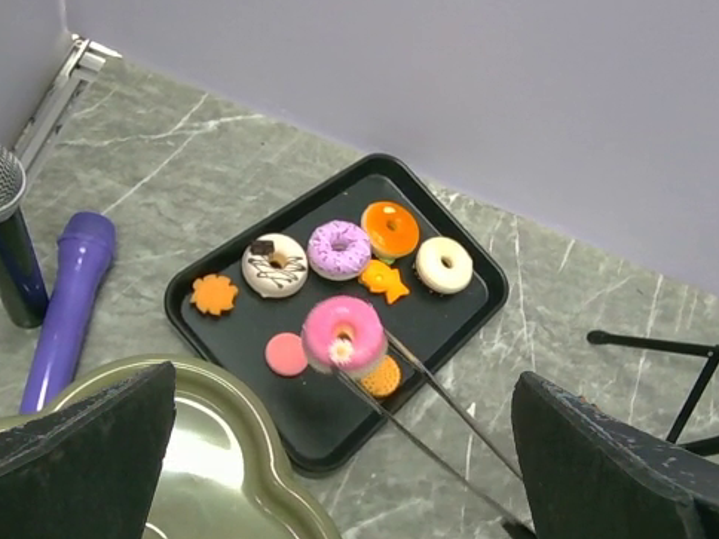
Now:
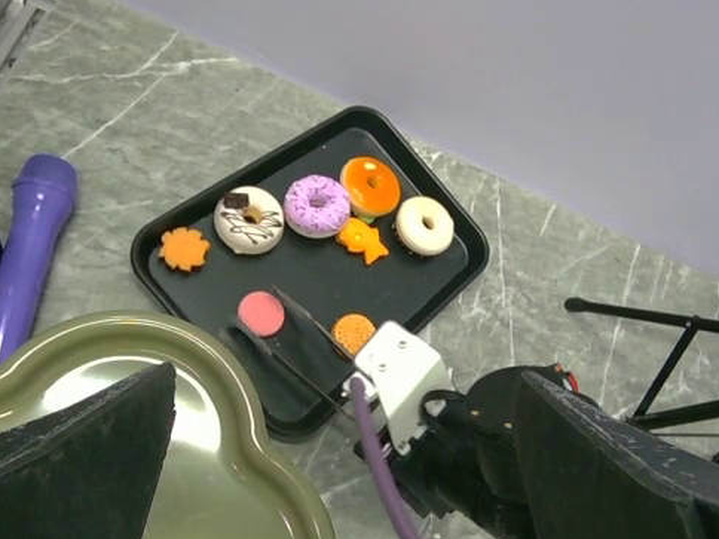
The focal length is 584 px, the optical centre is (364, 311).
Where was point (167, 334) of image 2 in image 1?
[193, 375]
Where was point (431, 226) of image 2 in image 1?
[450, 265]
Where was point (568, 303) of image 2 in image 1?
[590, 336]
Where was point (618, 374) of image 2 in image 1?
[645, 406]
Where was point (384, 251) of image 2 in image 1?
[404, 291]
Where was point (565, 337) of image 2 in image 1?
[588, 370]
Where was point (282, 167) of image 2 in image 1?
[306, 214]
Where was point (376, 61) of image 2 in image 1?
[392, 111]
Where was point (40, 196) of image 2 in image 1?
[82, 250]
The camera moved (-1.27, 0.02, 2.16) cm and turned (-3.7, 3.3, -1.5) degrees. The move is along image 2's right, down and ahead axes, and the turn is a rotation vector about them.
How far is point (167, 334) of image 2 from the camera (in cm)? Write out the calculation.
In image 1: (193, 375)
Lens distortion: small
Corrected for the turn = (193, 375) rotated by (3.7, -3.3, 1.5) degrees = (156, 333)
Disparity in x = 156 - 167 = -11 px
Pixels from centre = 156 - 364 = -208 px
Depth = (focal length × move right - pixels from centre × move ahead) / disparity = (584 × (-1.27) - (-208) × 2.16) / (-11) = (-741.68 - (-449.28)) / (-11) = -292.4 / (-11) = 26.6 cm
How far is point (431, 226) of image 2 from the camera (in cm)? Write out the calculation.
In image 1: (450, 265)
Lens distortion: small
Corrected for the turn = (450, 265) rotated by (3.7, -3.3, 1.5) degrees = (418, 229)
Disparity in x = 418 - 431 = -13 px
Pixels from centre = 418 - 364 = 54 px
Depth = (focal length × move right - pixels from centre × move ahead) / disparity = (584 × (-1.27) - 54 × 2.16) / (-13) = (-741.68 - 116.64) / (-13) = -858.32 / (-13) = 66.0 cm
